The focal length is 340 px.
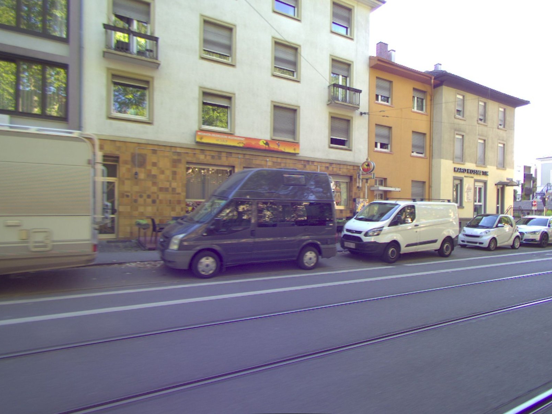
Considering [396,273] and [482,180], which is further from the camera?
[482,180]

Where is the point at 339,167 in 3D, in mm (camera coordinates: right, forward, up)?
(3641, 19107, 2172)

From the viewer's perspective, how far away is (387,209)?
41.1 ft

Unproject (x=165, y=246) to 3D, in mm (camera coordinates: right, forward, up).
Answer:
(-2587, 8106, -899)

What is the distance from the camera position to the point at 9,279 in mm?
7436

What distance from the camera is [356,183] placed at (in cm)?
1964

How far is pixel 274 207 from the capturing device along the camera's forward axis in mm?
8878

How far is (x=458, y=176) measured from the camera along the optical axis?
23.0m

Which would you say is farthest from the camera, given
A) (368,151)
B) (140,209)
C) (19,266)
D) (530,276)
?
(368,151)

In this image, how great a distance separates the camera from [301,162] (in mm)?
17887

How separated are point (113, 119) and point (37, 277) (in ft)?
25.7

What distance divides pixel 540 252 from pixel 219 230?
12.8 metres

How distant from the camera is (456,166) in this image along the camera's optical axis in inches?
895

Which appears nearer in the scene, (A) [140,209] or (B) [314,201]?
(B) [314,201]

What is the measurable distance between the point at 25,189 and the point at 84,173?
38.0 inches

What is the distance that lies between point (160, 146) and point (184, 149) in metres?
1.00

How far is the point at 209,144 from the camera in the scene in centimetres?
1566

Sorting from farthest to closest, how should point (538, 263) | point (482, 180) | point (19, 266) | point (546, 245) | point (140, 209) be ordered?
point (482, 180) → point (546, 245) → point (140, 209) → point (538, 263) → point (19, 266)

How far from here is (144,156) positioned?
14276 millimetres

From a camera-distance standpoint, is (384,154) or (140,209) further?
(384,154)

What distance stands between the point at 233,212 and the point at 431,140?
1773cm

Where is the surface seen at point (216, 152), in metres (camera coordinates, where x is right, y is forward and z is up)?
(-2.68, 15.69, 2.40)

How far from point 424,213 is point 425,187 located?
11.9m
